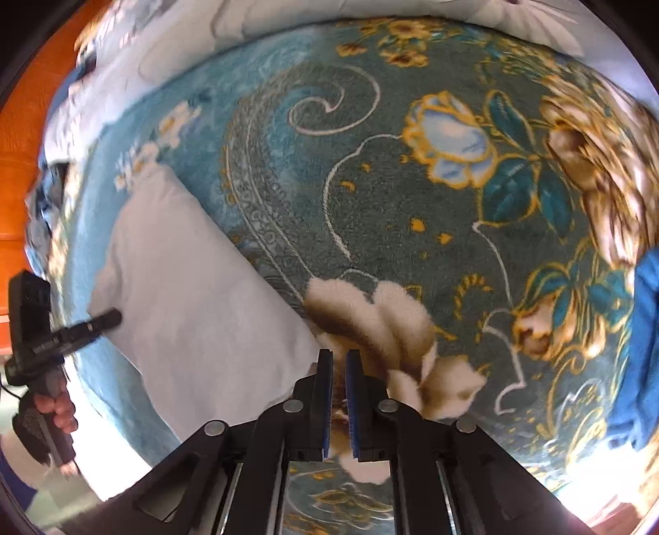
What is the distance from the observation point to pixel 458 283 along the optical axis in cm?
15.6

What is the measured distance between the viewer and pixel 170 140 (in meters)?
0.24

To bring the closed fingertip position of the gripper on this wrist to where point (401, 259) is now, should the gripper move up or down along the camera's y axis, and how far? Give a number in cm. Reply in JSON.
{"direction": "up", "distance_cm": 5.4}

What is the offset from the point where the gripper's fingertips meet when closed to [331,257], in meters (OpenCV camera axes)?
(-0.002, -0.056, 0.051)

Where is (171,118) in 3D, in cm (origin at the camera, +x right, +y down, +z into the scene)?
(-22.7, -23.6, 24.6)

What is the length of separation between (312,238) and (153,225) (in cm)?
17.0

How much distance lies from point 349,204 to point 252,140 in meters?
0.12

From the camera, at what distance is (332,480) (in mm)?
177

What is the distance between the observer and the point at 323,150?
182 millimetres

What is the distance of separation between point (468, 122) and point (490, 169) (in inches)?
1.77

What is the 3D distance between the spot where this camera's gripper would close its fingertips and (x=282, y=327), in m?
0.05

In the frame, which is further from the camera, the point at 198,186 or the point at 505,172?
the point at 198,186

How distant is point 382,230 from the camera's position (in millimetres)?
170

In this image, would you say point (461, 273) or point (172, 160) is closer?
point (461, 273)

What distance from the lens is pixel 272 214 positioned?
19.5 centimetres

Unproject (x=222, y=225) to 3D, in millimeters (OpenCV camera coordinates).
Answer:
(-99, -54, 210)

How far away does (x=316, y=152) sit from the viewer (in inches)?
7.22

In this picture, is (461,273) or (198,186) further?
(198,186)

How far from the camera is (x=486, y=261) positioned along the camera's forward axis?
15.0 cm

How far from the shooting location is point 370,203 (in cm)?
17.2

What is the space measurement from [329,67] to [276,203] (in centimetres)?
15.4

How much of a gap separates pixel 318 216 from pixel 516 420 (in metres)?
0.22

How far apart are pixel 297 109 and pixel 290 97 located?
22 mm

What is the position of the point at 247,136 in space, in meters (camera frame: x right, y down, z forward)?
(-0.082, -0.144, 0.205)

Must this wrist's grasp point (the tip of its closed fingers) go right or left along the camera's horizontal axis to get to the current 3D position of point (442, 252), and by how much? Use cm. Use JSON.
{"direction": "right", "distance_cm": 7.3}
